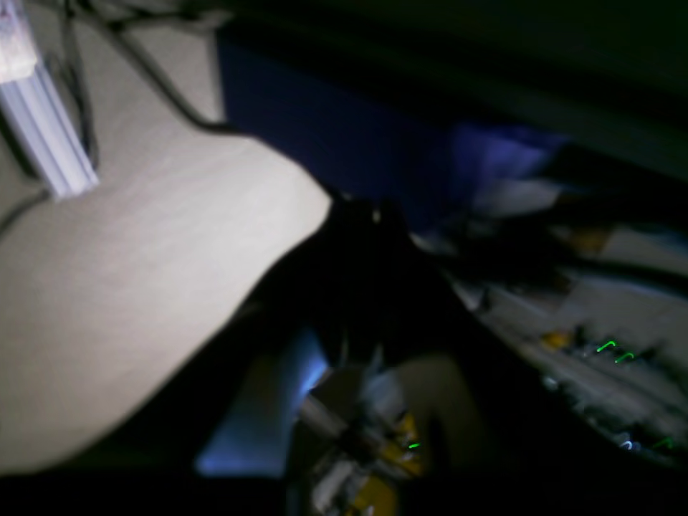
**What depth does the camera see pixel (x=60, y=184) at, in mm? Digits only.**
636

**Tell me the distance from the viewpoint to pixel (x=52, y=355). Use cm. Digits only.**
82.2

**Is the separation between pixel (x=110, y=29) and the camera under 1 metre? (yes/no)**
yes

